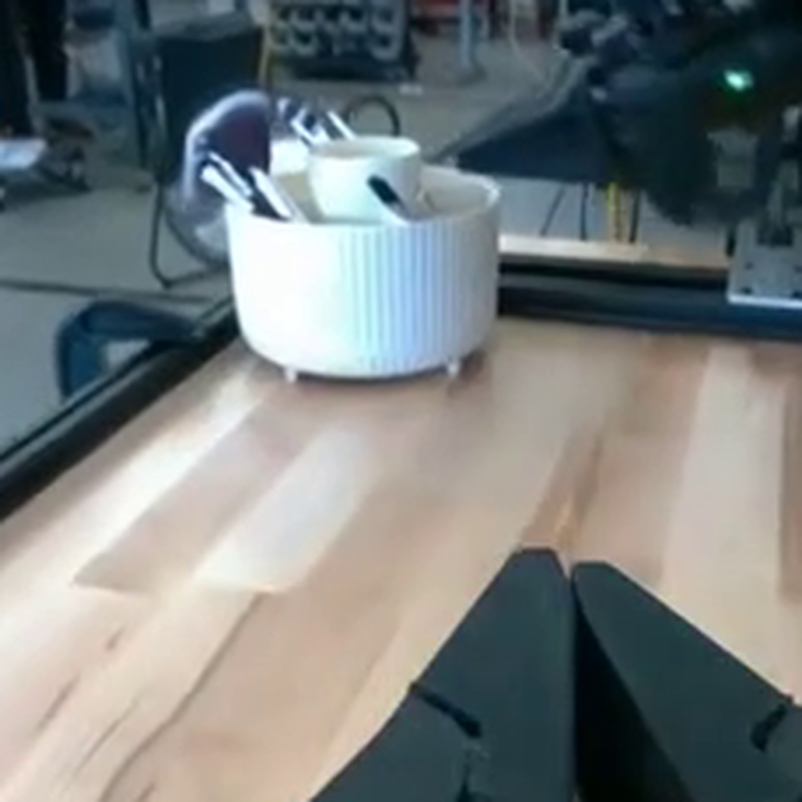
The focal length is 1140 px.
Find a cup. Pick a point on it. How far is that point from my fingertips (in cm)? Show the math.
Where the fingertips would meet: pixel (581, 607), depth ~ 11.0 cm
Cup: pixel (362, 166), depth ~ 57.0 cm
Forward = object depth - fingertip depth = 57.0 - 11.0 = 46.0 cm
Right of the fingertips ~ -6.7 cm
Down from the fingertips ~ -14.1 cm
Straight-line distance = sqrt(forward**2 + right**2 + down**2) = sqrt(46.0**2 + (-6.7)**2 + (-14.1)**2) = 48.6 cm
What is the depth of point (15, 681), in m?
0.381
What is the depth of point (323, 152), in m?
0.596
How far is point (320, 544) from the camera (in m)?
0.462
